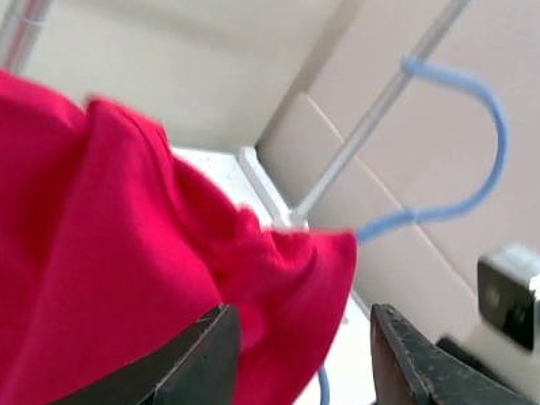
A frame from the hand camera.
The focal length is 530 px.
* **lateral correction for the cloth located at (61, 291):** Left.
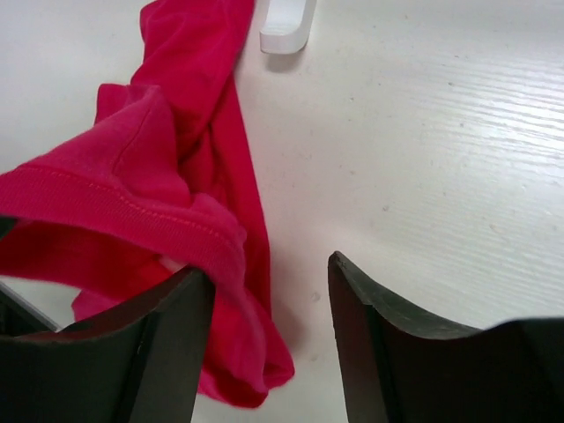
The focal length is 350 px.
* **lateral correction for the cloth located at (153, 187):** Left.
